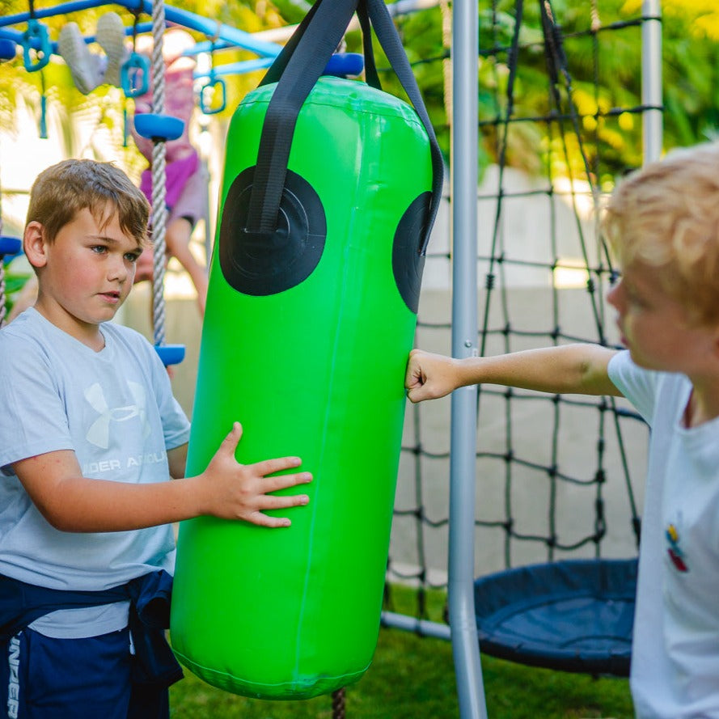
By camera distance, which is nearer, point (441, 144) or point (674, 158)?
point (674, 158)

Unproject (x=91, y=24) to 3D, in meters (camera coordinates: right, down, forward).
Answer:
(-1.26, -1.58, 4.21)

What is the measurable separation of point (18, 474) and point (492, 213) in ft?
18.9

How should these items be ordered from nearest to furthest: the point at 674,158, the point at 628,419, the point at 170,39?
the point at 674,158 < the point at 170,39 < the point at 628,419

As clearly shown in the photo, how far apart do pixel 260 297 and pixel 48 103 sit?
3584mm

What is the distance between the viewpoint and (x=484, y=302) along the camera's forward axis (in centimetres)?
403

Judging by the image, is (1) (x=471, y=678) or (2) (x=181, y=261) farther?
(2) (x=181, y=261)

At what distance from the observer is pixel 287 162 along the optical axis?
1107 millimetres

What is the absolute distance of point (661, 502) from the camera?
3.20 feet

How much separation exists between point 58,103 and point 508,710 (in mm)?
3461

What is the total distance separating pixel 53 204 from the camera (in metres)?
1.20

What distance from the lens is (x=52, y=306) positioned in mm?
1206

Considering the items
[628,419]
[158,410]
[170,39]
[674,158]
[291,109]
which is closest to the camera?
[674,158]

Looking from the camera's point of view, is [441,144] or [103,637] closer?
[103,637]

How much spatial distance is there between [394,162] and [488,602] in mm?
1359

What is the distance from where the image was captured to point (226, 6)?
561 centimetres

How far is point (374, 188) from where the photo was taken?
3.71 feet

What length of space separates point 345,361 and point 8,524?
50cm

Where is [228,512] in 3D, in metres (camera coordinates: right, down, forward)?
(-0.16, 0.19, 1.08)

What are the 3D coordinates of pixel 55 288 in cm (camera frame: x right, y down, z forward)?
(-40, -9, 119)

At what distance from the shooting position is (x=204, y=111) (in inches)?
95.1

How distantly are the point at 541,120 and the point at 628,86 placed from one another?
5.77m

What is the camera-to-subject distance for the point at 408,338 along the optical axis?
122 centimetres
